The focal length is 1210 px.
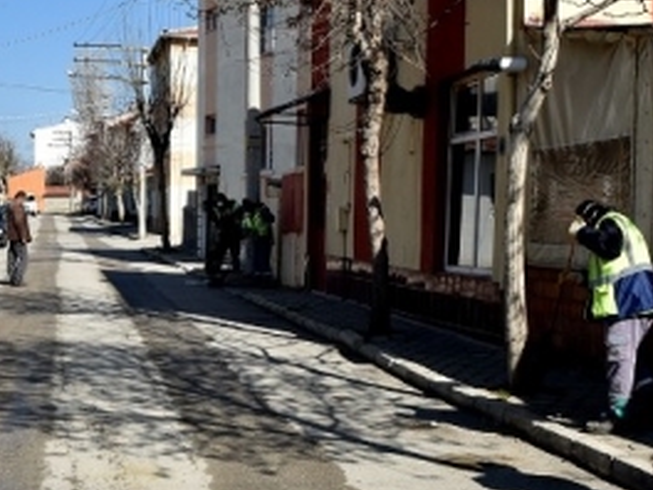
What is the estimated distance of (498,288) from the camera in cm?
1389

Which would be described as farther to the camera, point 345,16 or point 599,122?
point 345,16

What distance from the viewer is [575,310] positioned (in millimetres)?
12198

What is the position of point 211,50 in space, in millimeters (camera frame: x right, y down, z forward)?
(-3511, -5884, 36978)

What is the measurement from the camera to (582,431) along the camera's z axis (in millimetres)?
8954

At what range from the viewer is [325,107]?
21.9 m

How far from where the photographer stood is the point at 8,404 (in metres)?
9.74

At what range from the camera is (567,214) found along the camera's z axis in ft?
40.6

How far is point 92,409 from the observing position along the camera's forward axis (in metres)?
9.59

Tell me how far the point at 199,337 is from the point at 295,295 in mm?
6642

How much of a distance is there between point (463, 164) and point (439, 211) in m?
0.72

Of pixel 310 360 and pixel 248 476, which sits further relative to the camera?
pixel 310 360

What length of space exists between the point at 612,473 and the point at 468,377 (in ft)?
12.1

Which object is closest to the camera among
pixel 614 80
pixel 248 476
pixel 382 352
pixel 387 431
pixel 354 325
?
pixel 248 476

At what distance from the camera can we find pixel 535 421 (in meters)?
9.36

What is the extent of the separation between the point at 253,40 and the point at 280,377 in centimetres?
1974

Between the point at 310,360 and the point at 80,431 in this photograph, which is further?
the point at 310,360

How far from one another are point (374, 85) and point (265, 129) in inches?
596

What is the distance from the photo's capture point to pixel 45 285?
23.9 metres

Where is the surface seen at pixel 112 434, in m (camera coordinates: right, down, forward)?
(-1.53, 1.36, 8.58)

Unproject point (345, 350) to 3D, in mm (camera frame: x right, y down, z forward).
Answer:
(203, 1259, 14672)

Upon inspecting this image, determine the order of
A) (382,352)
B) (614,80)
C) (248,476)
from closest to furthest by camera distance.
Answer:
(248,476)
(614,80)
(382,352)

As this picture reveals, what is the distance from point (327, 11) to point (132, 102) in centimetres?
3697
